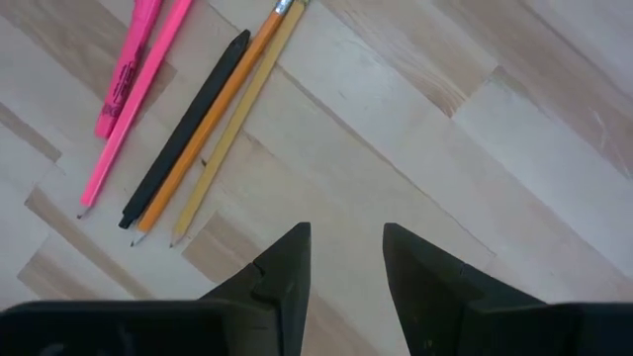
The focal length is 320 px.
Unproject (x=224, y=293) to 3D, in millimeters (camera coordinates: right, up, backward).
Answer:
(-18, -22, -61)

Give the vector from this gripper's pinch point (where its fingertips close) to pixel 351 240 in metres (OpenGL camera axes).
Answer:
(0.012, -0.020, -0.095)

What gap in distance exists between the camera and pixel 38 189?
0.209m

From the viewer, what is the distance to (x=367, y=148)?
199 millimetres

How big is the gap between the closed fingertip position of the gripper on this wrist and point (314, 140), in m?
0.101

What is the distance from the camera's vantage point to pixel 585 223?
19.9 centimetres

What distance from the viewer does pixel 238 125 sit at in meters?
0.200

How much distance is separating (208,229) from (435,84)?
16.9 cm

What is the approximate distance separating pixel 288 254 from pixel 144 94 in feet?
0.566

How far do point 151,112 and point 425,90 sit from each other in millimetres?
172

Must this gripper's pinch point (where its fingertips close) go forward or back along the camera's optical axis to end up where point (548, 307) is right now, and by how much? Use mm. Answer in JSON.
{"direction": "back", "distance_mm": 69}

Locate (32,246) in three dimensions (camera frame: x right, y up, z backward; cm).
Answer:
(-19.1, -4.5, -21.2)

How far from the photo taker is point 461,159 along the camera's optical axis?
19.8 cm

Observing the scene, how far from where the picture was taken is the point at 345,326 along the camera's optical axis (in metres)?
0.210

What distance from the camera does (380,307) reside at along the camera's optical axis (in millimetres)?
208

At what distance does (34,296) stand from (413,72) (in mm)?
290

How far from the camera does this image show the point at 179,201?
206mm

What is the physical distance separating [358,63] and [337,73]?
14 mm

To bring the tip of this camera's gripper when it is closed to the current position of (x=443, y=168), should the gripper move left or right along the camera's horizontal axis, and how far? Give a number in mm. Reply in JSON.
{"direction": "right", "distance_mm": 68}

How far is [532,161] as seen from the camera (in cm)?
19.6

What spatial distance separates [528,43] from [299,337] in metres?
0.210

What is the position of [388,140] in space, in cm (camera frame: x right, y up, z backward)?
(4.4, 2.4, -19.8)
